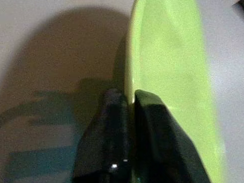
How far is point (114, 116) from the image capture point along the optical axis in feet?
0.237

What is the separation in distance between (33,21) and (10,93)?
48 mm

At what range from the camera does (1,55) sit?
0.321 ft

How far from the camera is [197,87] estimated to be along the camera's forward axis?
0.744ft

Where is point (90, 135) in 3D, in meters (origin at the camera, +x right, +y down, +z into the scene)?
(-0.010, 0.014, 0.068)

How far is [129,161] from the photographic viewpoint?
0.203 feet

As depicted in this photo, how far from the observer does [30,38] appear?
0.111 m

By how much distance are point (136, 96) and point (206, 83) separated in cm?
17.4

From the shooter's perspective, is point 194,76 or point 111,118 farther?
point 194,76

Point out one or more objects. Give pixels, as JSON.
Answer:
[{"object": "green plate", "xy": [166, 75]}]

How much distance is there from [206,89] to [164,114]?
177 mm

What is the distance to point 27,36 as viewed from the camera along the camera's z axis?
0.111 m

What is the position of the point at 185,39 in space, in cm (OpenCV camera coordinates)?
(6.7, -5.5, 21.9)

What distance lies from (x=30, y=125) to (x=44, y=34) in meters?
0.055

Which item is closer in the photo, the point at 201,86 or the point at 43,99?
the point at 43,99

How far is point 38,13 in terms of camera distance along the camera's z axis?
121 millimetres

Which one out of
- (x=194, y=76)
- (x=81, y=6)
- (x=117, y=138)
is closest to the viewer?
(x=117, y=138)

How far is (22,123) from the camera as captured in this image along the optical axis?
0.309ft
